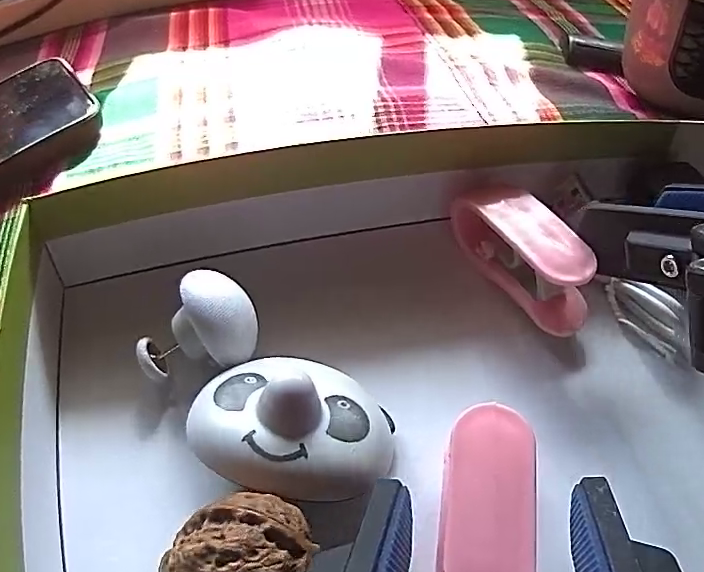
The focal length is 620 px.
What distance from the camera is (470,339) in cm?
16.4

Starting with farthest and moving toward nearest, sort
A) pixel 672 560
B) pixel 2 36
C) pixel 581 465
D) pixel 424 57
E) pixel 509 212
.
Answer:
1. pixel 2 36
2. pixel 424 57
3. pixel 509 212
4. pixel 581 465
5. pixel 672 560

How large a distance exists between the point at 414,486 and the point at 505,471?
0.030 m

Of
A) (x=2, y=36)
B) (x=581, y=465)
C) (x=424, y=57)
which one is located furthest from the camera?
(x=2, y=36)

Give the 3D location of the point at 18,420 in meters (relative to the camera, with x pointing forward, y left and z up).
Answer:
(0.122, 0.076, -0.027)

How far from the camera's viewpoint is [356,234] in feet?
0.615

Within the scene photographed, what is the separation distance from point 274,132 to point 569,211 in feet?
0.362

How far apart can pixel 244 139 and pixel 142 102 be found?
2.28 inches

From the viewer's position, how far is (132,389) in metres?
0.152

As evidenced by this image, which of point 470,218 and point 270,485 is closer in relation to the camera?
point 270,485

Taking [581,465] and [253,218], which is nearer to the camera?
[581,465]

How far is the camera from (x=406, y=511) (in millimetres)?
112

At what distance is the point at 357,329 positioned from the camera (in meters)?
0.166

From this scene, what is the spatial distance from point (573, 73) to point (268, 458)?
235mm

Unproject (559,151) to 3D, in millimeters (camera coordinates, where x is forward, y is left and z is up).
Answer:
(180, -63, 43)

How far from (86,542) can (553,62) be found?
27.6 centimetres

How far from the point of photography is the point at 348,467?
0.394 ft

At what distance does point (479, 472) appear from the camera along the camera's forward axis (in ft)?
0.371

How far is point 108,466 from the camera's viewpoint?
13.8 cm

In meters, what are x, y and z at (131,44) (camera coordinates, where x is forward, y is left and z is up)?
(0.280, 0.115, 0.120)

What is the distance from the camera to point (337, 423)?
0.409 feet

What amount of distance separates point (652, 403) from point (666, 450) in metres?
0.015
